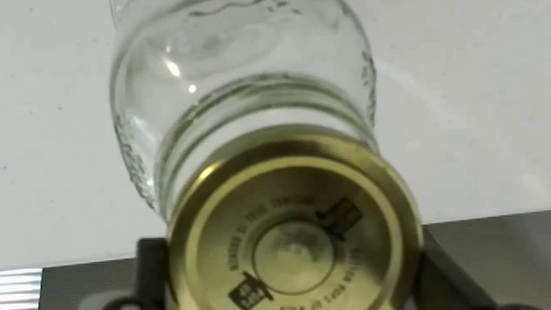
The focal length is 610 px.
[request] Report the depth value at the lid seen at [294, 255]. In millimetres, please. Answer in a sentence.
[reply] Along the camera's viewing axis, the lid seen at [294, 255] is 158 mm out.
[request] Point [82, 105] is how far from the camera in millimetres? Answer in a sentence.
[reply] From where the picture was taken, point [82, 105] is about 322 mm away.
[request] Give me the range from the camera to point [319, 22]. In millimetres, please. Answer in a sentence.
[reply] Along the camera's viewing axis, point [319, 22] is 197 mm out.
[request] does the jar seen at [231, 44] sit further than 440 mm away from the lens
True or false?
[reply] false
